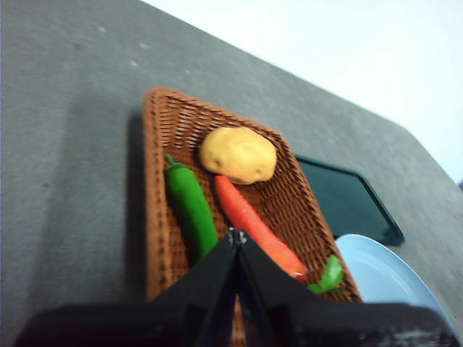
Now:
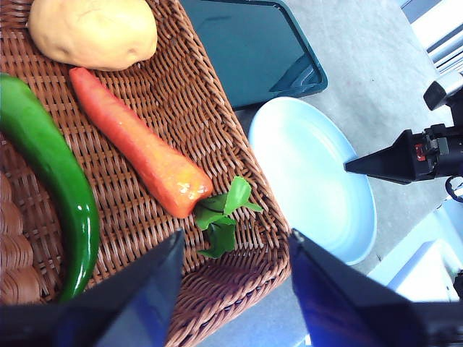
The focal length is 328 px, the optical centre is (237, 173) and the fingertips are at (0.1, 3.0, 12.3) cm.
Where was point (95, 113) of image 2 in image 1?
[227, 203]
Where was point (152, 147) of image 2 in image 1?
[264, 231]
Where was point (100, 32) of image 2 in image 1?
[244, 154]
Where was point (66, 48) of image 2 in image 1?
[220, 161]
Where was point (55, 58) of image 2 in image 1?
[209, 168]
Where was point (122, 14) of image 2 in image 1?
[259, 147]
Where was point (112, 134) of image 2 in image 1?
[236, 218]
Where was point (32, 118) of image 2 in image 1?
[195, 191]
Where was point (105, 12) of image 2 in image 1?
[250, 144]
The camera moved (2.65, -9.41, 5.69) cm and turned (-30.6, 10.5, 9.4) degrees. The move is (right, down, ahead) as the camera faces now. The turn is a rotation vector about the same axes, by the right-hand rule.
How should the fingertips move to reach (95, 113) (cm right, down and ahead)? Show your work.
In image 1: (227, 203)
Lens distortion: small
Corrected for the turn = (227, 203) rotated by (30.6, -10.5, -9.4) degrees = (150, 23)
Shift in y = 23 - 113 = -90 px
Pixels from centre = 23 - 173 = -150 px
Depth = (focal length * move down - pixels from centre * move ahead) / shift = (328 * (-9.41) - (-150) * 5.69) / (-90) = (-3086.48 - (-853.5)) / (-90) = -2232.98 / (-90) = 24.8 cm
Right of the camera = (x - centre x) * depth / focal length = (95 - 237) * 24.8 / 328 = -10.7 cm
Down from the camera = (y - centre y) * depth / focal length = (113 - 173) * 24.8 / 328 = -4.5 cm
From the fingertips = (right, down, depth) - fingertips = (-10.7, -4.5, 24.8) - (0.1, 3.0, 12.3) = (-10.8, -7.5, 12.5) cm
Between the fingers? no
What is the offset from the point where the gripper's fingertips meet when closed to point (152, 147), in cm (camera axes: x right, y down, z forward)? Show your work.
In image 1: (264, 231)
Lens distortion: small
Corrected for the turn = (264, 231) rotated by (30.6, -10.5, -9.4) degrees = (197, 50)
Shift in y = 50 - 147 = -97 px
Pixels from centre = 50 - 173 = -123 px
Depth = (focal length * move down - pixels from centre * move ahead) / shift = (328 * (-9.41) - (-123) * 5.69) / (-97) = (-3086.48 - (-699.87)) / (-97) = -2386.61 / (-97) = 24.6 cm
Right of the camera = (x - centre x) * depth / focal length = (152 - 237) * 24.6 / 328 = -6.4 cm
Down from the camera = (y - centre y) * depth / focal length = (147 - 173) * 24.6 / 328 = -2.0 cm
From the fingertips = (right, down, depth) - fingertips = (-6.4, -2.0, 24.6) - (0.1, 3.0, 12.3) = (-6.5, -5.0, 12.3) cm
Between the fingers? no
